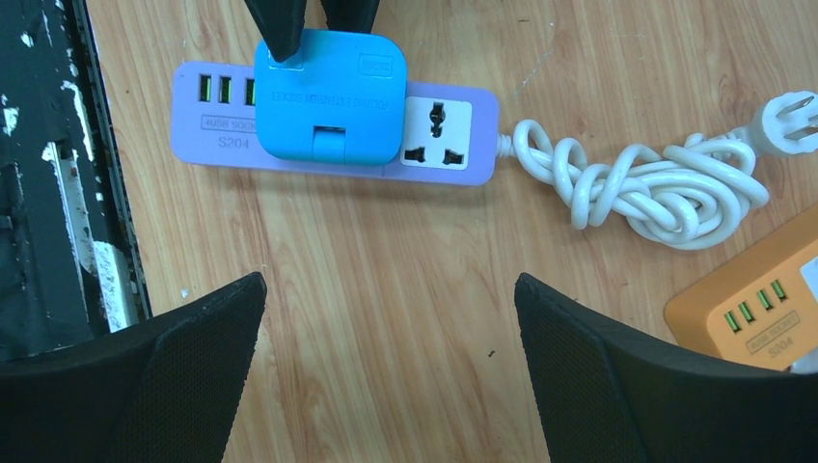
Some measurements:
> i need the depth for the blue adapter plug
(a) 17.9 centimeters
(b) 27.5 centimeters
a
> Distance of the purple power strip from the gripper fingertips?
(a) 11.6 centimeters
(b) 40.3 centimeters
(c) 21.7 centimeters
a
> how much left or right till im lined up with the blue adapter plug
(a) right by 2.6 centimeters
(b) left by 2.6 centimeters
b
